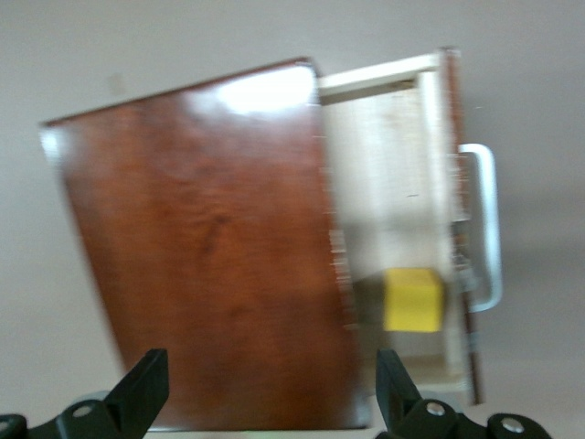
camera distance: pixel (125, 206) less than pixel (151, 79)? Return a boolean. True
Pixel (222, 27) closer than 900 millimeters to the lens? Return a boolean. True
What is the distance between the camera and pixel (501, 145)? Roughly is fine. Approximately 446 millimeters.
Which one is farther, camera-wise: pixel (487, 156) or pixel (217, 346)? Pixel (487, 156).
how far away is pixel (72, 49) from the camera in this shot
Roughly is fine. Approximately 530 millimeters.
